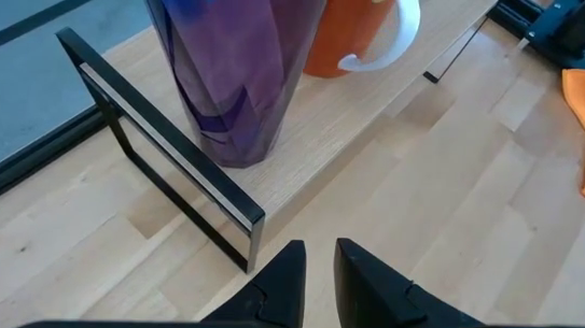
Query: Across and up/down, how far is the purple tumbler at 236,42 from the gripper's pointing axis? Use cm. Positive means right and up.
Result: (-3.2, +6.7)
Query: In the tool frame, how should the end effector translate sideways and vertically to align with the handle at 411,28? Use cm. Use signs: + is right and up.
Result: (+6.6, +8.1)
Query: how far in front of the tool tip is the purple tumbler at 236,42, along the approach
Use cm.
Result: 6.0
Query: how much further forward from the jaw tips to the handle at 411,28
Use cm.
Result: 14.3
